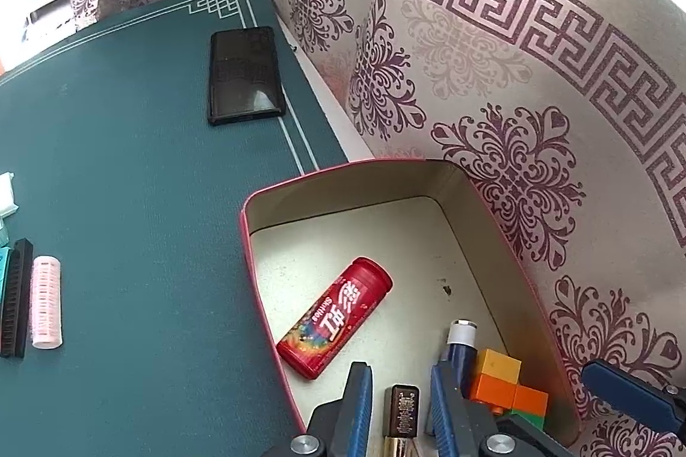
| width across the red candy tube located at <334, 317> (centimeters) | 3.2 |
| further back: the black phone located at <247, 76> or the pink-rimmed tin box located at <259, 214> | black phone |
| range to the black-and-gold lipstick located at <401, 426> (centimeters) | 22.9 |
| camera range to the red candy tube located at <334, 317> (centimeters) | 23.6 |
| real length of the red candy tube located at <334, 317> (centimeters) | 9.0 |
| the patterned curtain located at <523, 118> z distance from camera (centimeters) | 21.8 |
